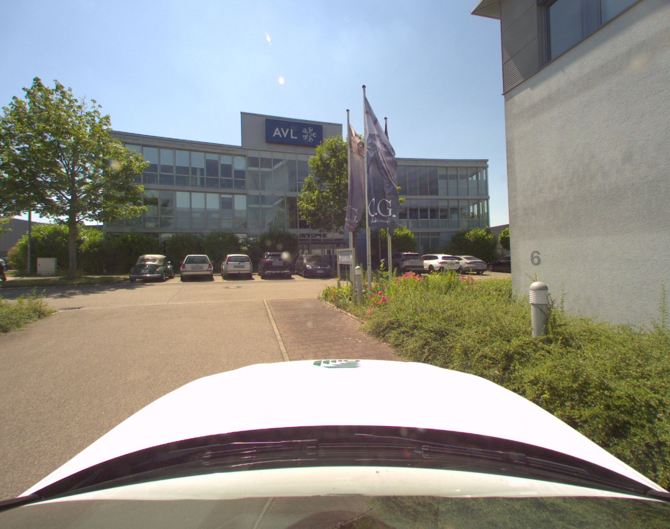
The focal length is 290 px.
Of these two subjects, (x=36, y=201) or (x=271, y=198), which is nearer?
(x=36, y=201)

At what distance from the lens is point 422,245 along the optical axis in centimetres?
3161

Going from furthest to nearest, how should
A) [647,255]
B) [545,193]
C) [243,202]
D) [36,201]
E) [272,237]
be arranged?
[243,202] → [272,237] → [36,201] → [545,193] → [647,255]

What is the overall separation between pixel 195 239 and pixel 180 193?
206 inches

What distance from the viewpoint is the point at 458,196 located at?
104ft

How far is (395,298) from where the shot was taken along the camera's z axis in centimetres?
588

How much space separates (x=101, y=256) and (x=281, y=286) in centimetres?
1398

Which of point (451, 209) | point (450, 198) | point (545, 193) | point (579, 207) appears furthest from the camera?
point (451, 209)

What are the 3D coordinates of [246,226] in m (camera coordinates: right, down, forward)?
(-8.37, -3.50, 26.74)

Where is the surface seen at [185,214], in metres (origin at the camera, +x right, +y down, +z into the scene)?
(-13.08, -4.33, 24.71)

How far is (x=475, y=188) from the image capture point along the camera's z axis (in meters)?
32.1

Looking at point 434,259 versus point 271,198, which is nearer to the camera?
point 434,259

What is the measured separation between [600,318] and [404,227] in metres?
20.6

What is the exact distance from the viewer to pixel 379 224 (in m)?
8.02

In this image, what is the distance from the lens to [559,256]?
23.7ft

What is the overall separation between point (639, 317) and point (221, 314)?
9009 millimetres

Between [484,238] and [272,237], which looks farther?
[484,238]

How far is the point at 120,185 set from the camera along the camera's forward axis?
14484 millimetres

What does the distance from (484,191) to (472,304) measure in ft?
107

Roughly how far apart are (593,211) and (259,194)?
24.9m

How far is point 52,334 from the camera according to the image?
18.4 feet

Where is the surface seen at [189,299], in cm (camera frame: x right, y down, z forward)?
(-509, 118, 1005)

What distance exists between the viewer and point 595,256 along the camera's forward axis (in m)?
6.46
